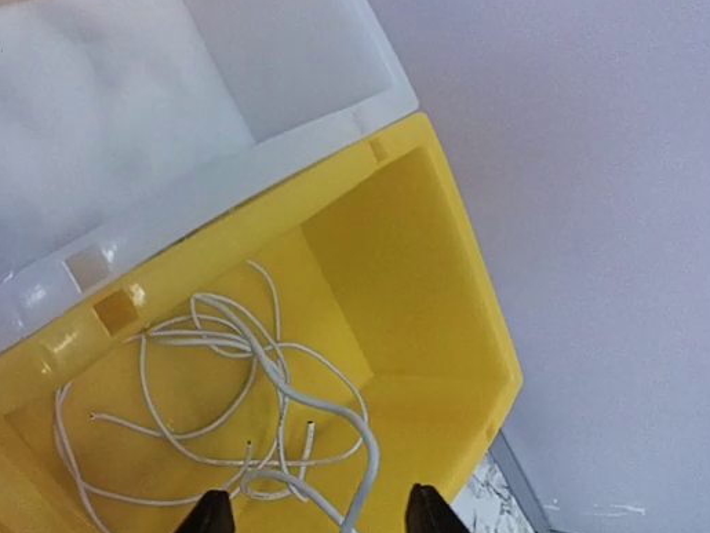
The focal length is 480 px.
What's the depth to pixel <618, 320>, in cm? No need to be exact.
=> 23 cm.
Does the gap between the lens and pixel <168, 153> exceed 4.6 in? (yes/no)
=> Yes.
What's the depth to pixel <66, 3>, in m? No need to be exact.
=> 0.14 m.
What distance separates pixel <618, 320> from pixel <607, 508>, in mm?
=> 243 mm.
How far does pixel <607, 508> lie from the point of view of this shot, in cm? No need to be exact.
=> 35 cm.
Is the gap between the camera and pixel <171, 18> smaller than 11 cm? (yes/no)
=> No.
